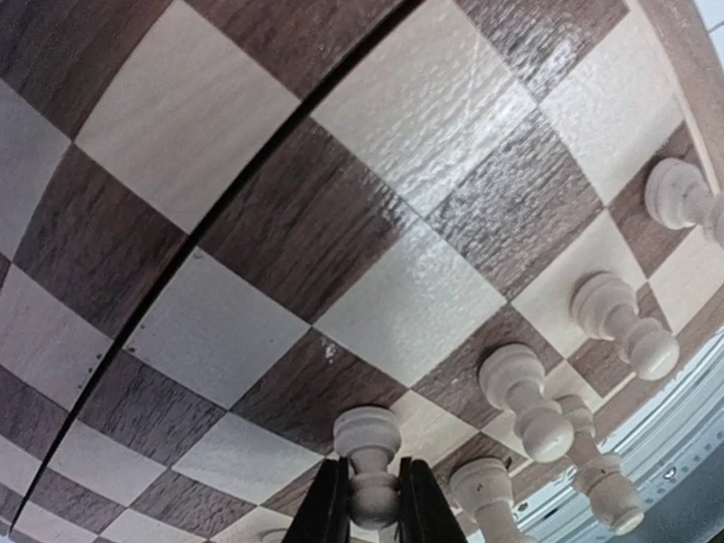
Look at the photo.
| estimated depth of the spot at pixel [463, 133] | 7.2 cm. |
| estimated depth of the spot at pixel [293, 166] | 7.0 cm. |
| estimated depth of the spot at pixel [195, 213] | 7.1 cm. |
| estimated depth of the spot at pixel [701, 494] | 26.2 cm. |
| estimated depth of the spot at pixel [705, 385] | 17.4 cm. |
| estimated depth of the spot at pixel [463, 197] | 7.8 cm. |
